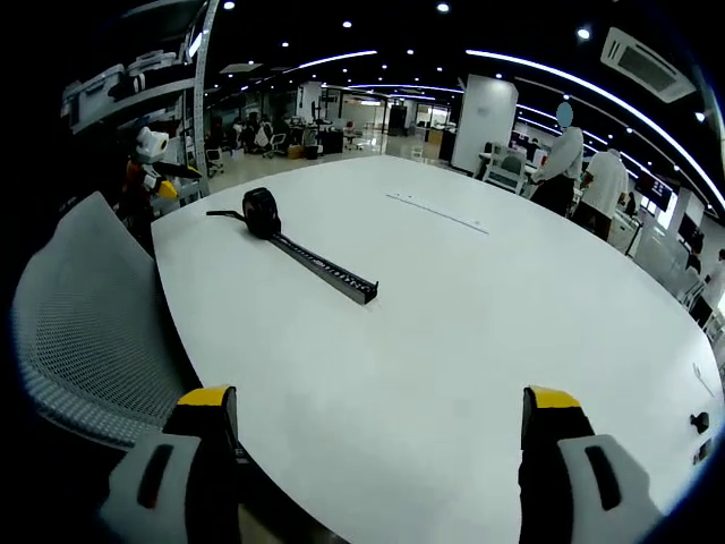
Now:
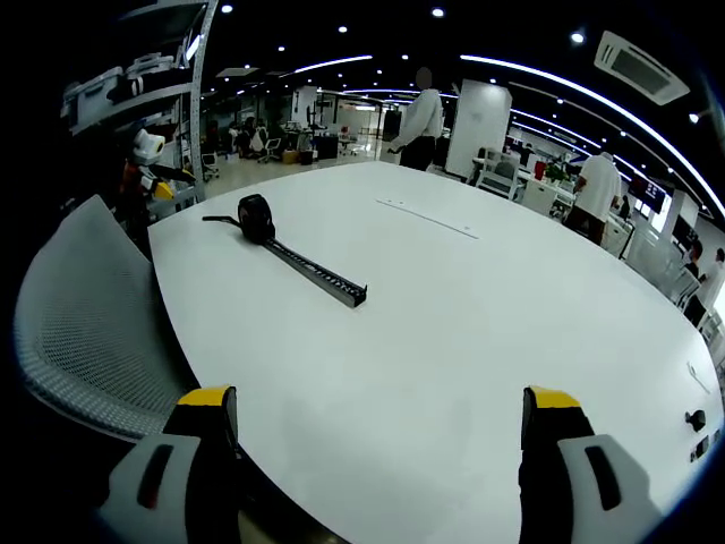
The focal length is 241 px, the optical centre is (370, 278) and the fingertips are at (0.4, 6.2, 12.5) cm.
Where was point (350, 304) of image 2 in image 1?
[360, 300]
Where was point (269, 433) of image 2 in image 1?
[271, 431]
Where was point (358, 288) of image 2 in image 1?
[369, 284]
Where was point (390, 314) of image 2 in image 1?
[400, 311]
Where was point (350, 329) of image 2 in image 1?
[359, 325]
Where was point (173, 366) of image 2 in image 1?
[174, 366]
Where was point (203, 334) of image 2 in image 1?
[206, 332]
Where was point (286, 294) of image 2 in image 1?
[293, 290]
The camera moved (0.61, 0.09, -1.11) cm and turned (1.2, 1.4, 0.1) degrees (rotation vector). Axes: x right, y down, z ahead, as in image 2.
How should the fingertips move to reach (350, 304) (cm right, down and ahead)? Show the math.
Same point in image 1: (360, 300)
Lens distortion: small
Corrected for the turn = (360, 300) rotated by (-1.2, -1.4, -0.1) degrees = (354, 305)
Shift in x = 354 − 350 = 4 px, too small to triangulate
Depth ≈ 31.9 cm
Right of the camera = (x − centre x) × depth ÷ focal length = (350 − 370) × 31.9 ÷ 241 = -2.6 cm
Down from the camera = (y − centre y) × depth ÷ focal length = (304 − 278) × 31.9 ÷ 241 = 3.4 cm
From the fingertips = (right, down, depth) − fingertips = (-2.6, 3.4, 31.9) − (0.4, 6.2, 12.5) = (-3.0, -2.8, 19.4) cm
Would closing now pinch that exact spot? no
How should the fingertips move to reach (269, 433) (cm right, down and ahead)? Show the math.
Same point in image 1: (271, 431)
Lens distortion: too large to triangulate
Depth ≈ 17.3 cm
Right of the camera ≈ -9.3 cm
Down from the camera ≈ 14.2 cm
From the fingertips = (right, down, depth) − fingertips = (-9.3, 14.2, 17.3) − (0.4, 6.2, 12.5) = (-9.7, 8.0, 4.8) cm
Would closing now pinch that exact spot? no
